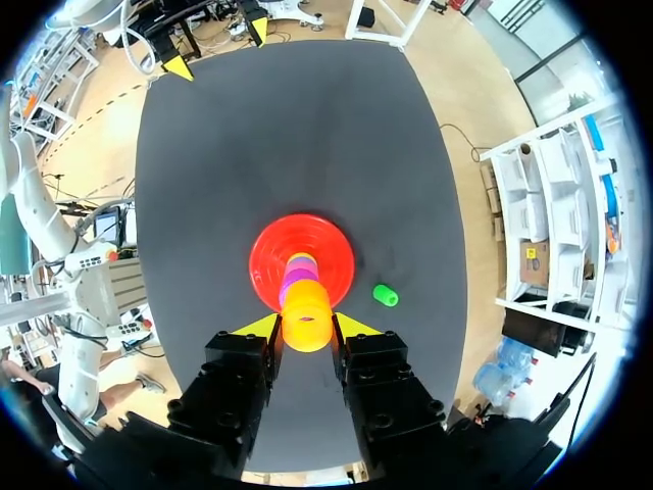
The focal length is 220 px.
please estimate depth for the orange cylinder at [307, 305]
In mm, please. Answer in a sentence.
Answer:
It's about 107 millimetres away.
Distance of point [319, 200] from the lens in mm? Answer in a sentence.
Answer:
It's 359 millimetres away.
Compute the depth of point [423, 180] in camera coordinates. In mm, please. Tell me briefly.
Answer:
Roughly 371 millimetres from the viewpoint.
What's the distance to point [424, 268] from the camera position in mm? Answer in a sentence.
Answer:
It's 371 millimetres away.
200 millimetres — is point [339, 72] closer than that to the camera?
Answer:
nope
